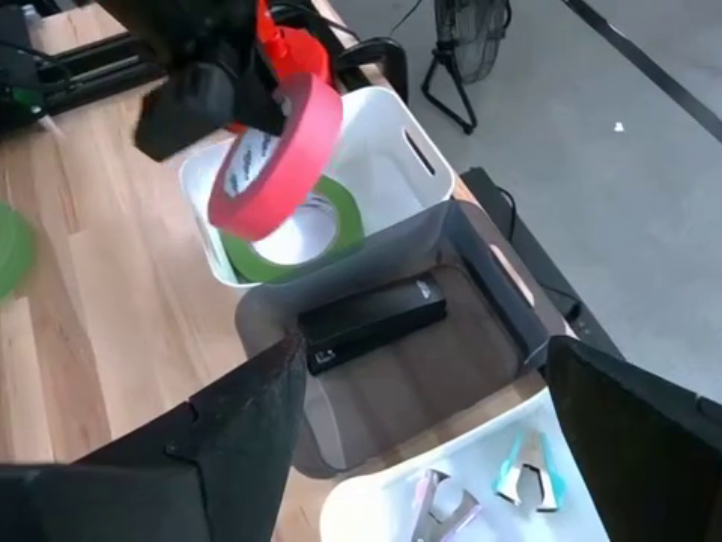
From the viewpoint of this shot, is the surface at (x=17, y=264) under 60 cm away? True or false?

true

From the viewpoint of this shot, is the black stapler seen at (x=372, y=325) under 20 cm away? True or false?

false

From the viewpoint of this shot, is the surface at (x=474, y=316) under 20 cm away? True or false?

false

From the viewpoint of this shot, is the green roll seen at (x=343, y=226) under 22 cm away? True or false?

false

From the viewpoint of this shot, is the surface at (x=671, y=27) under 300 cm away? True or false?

true

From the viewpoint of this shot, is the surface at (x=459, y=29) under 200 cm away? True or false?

true

